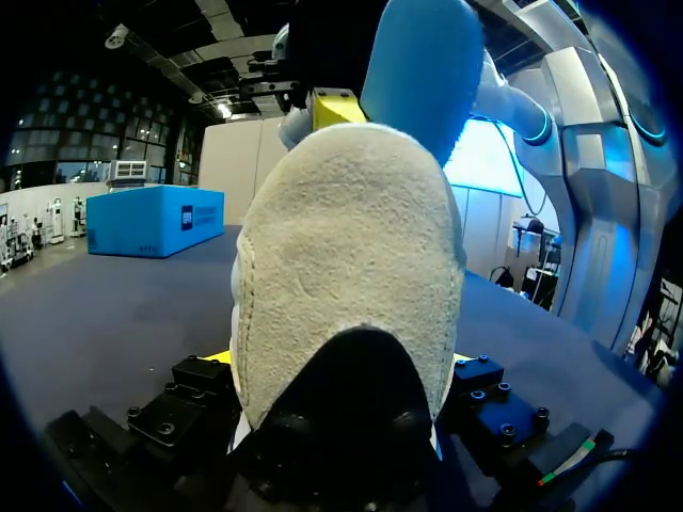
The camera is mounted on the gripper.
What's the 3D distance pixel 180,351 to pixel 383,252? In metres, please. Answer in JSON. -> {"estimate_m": 0.16}
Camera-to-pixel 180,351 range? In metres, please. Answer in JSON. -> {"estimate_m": 0.13}
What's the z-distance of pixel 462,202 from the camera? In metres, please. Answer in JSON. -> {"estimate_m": 2.17}
